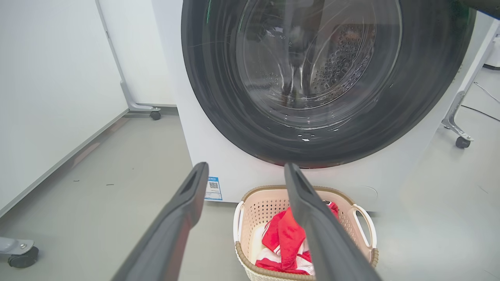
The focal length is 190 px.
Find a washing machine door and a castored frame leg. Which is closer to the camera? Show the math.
Washing machine door: at (219, 97), depth ≈ 40.0 cm
Castored frame leg: at (463, 141), depth ≈ 85.5 cm
Depths: 40.0 < 85.5
Closer to the camera: washing machine door
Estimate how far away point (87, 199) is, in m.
0.665
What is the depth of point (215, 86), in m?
0.389
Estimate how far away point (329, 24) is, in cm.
34.9
